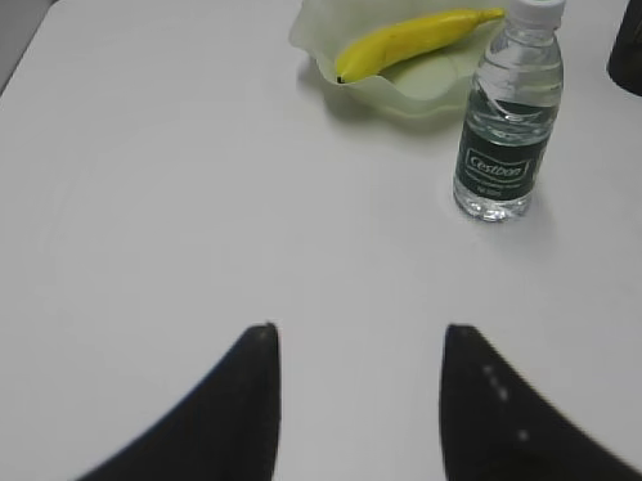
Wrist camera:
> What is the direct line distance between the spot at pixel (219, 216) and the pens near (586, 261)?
Can't see any pens
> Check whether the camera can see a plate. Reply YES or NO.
YES
